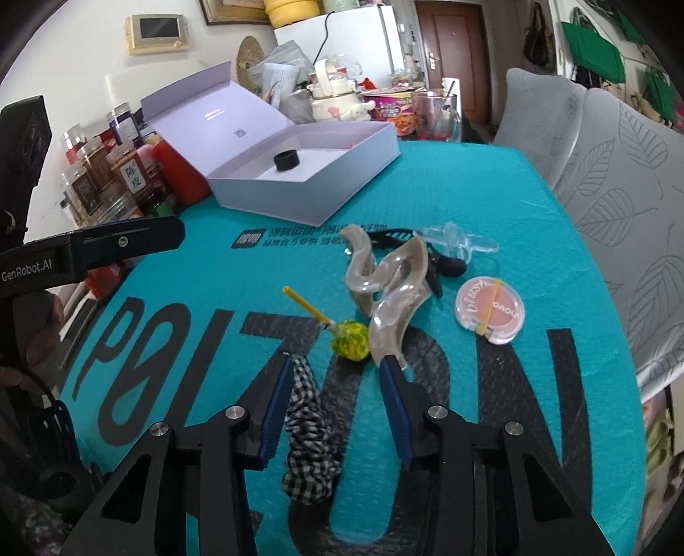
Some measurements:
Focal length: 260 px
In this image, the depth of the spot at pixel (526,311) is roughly 6 inches.
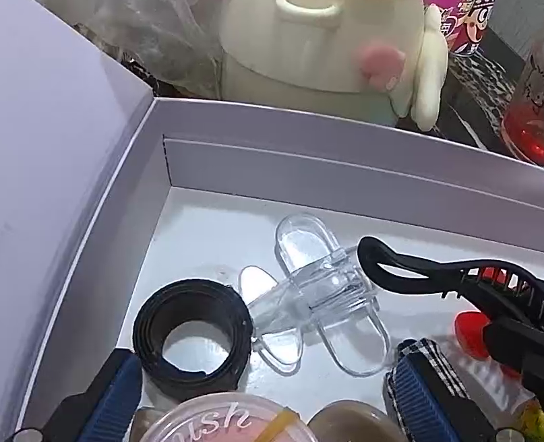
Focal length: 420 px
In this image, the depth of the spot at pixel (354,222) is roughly 8 inches.
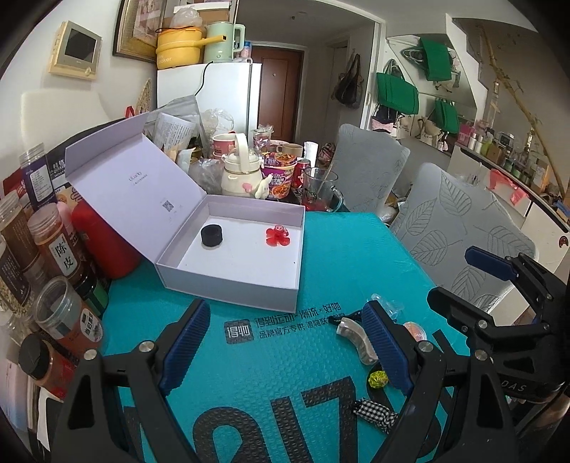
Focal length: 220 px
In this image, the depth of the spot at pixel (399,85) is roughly 52 inches.
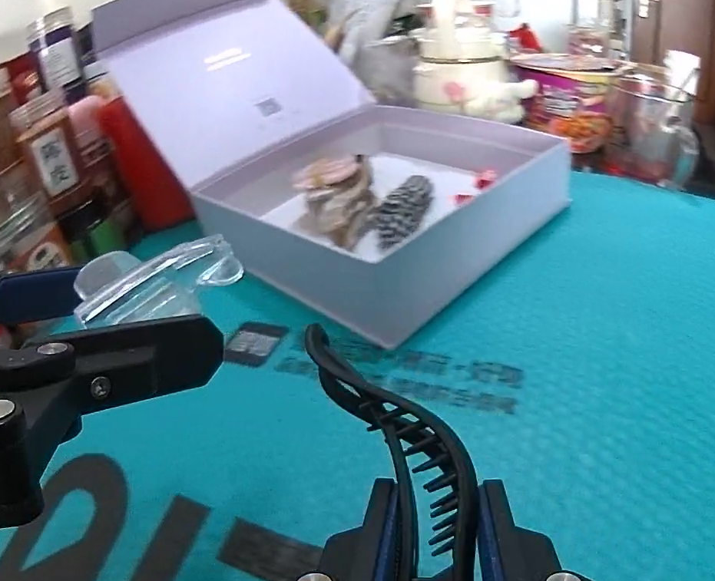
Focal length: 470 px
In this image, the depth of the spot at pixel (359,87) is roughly 19 inches.
